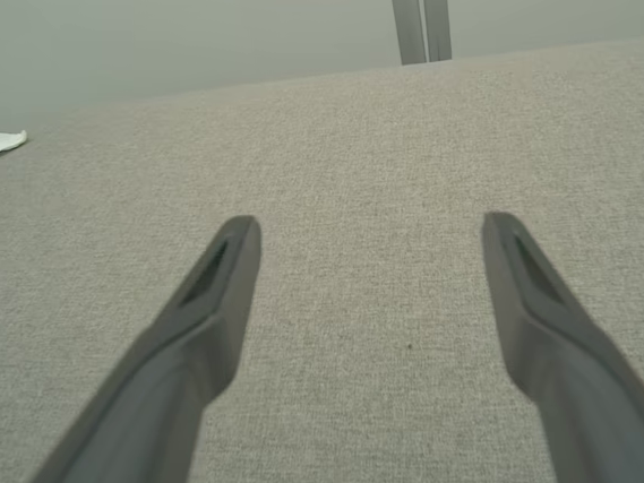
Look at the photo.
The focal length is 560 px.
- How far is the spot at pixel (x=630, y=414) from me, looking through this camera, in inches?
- 2.7 inches
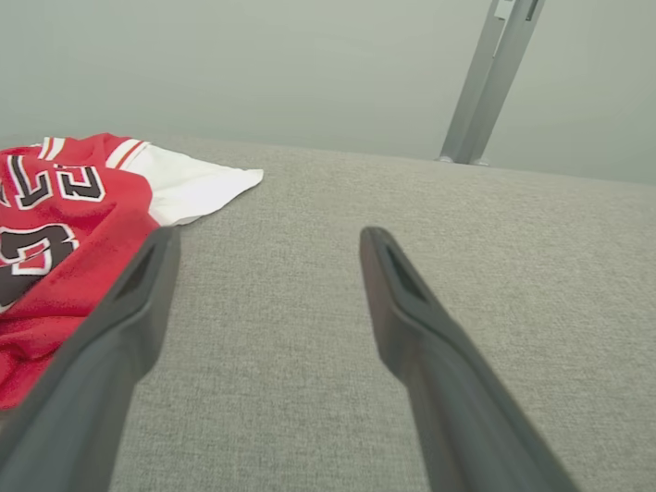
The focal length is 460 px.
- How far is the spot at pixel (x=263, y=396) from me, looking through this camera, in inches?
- 8.5 inches
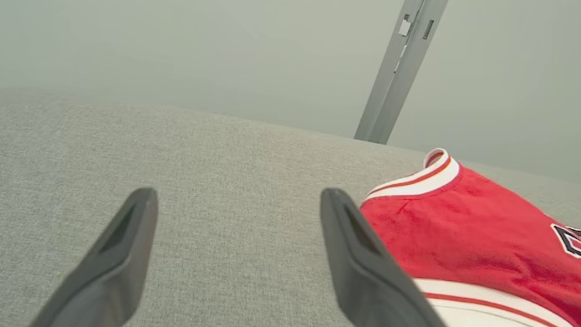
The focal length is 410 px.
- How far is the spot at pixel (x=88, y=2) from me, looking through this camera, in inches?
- 27.2 inches
